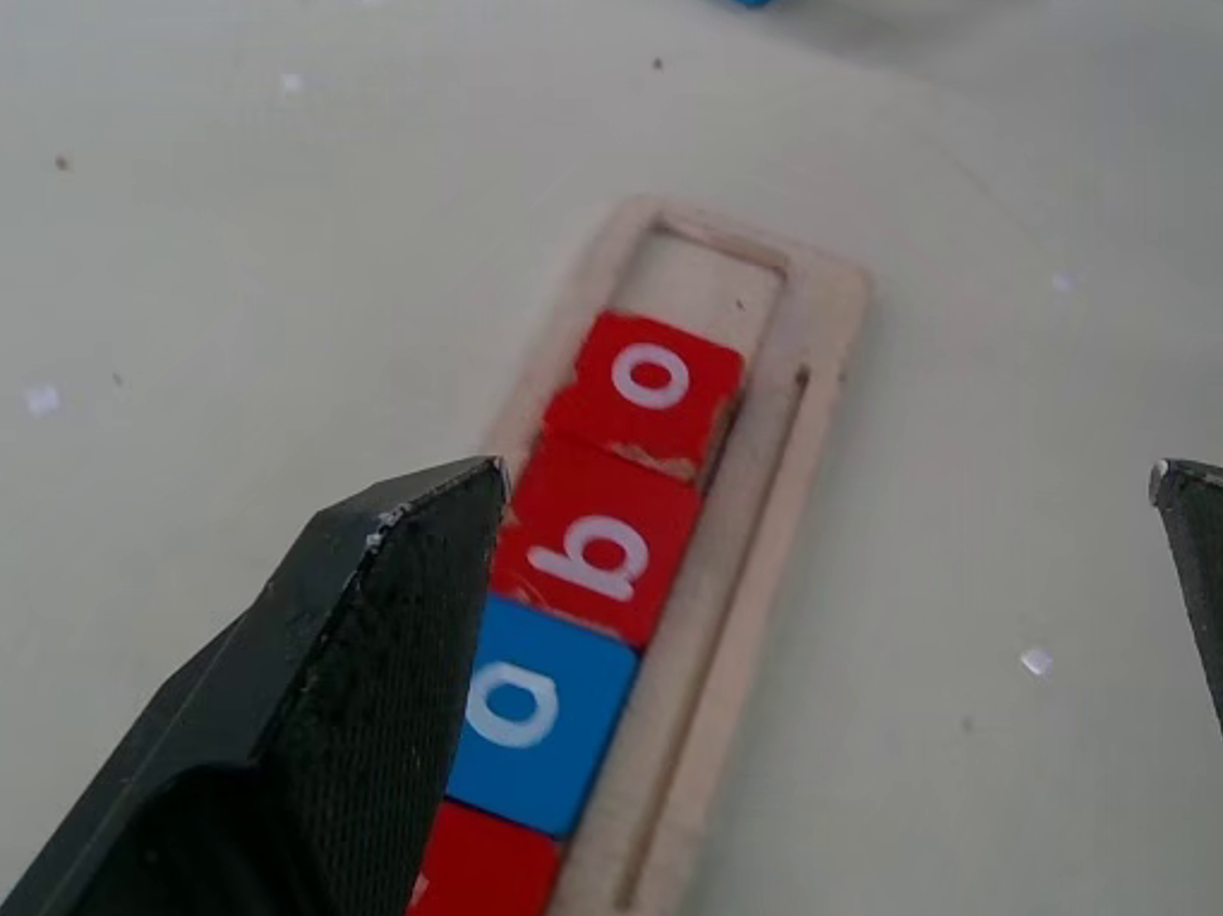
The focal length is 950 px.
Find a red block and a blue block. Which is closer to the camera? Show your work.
Red block: at (653, 394), depth ≈ 18.1 cm
Blue block: at (550, 682), depth ≈ 15.2 cm
Depths: 15.2 < 18.1
Closer to the camera: blue block
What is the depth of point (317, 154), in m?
0.20
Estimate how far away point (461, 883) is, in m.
0.14
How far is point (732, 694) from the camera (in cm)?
16.1
